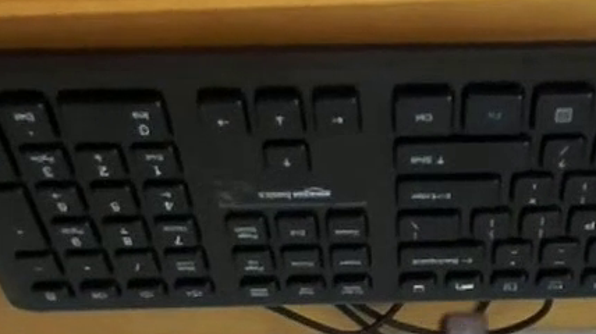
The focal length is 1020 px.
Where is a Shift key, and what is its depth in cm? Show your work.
Pixel: (453, 155)
Edges: (395, 158), (525, 155)
Size in pixels = √((525 − 395)² + (158 − 155)²) = 130 px
Physical size ≈ 4.6 cm
Depth = focal length × physical size / size in pixels = 1020 × 4.6 / 130 = 36.1 cm
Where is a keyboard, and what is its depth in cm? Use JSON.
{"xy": [577, 169], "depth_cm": 37.6}
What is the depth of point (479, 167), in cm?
36.8
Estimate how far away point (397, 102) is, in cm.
34.1
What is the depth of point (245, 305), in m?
0.43
